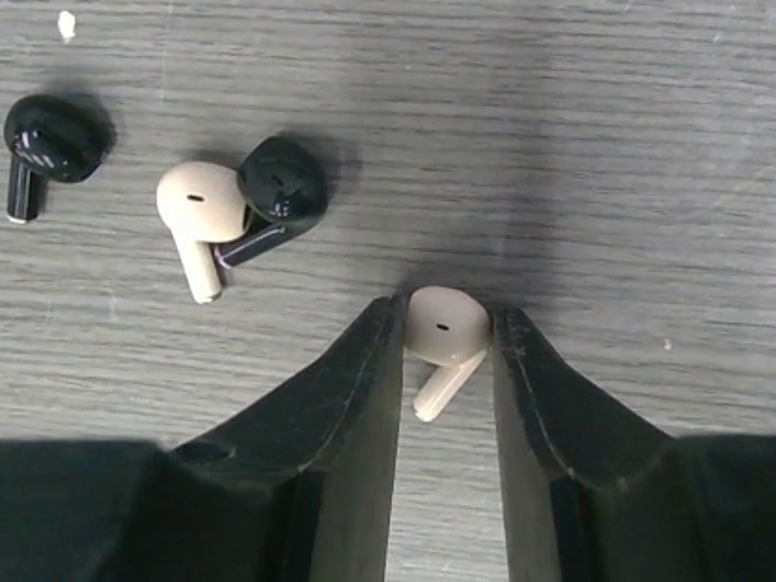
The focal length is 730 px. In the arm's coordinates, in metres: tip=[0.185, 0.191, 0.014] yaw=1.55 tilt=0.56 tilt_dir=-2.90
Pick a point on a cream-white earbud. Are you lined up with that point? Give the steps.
Cream-white earbud: pixel (448, 332)
Spot straight below the gripper: (444, 325)
Offset right in the image: about 0.001 m
Offset up in the image: about 0.000 m
Image right, in the arm's axes = (cos(yaw), sin(yaw)) = (cos(1.55), sin(1.55)) = (0.021, 1.000)
Image up, in the arm's axes = (-sin(yaw), cos(yaw)) = (-1.000, 0.021)
Move = offset right * image right + offset up * image up = 0.001 * (0.021, 1.000) + 0.000 * (-1.000, 0.021) = (0.000, 0.001) m
New position = tip + move = (0.185, 0.191) + (0.000, 0.001) = (0.185, 0.192) m
Distance to move = sqrt(0.000^2 + 0.001^2) = 0.001 m
Lined up (within 0.02 m)? 0.001 < 0.02, so yes
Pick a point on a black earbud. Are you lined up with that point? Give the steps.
Black earbud: pixel (282, 181)
Spot straight below the gripper: (444, 325)
Offset right in the image: about -0.029 m
Offset up in the image: about 0.031 m
Image right, in the arm's axes = (cos(yaw), sin(yaw)) = (cos(1.55), sin(1.55)) = (0.021, 1.000)
Image up, in the arm's axes = (-sin(yaw), cos(yaw)) = (-1.000, 0.021)
Move = offset right * image right + offset up * image up = -0.029 * (0.021, 1.000) + 0.031 * (-1.000, 0.021) = (-0.032, -0.028) m
New position = tip + move = (0.185, 0.191) + (-0.032, -0.028) = (0.153, 0.163) m
Distance to move = sqrt((-0.032)^2 + (-0.028)^2) = 0.043 m
Lined up (within 0.02 m)? 0.043 >= 0.02, so no
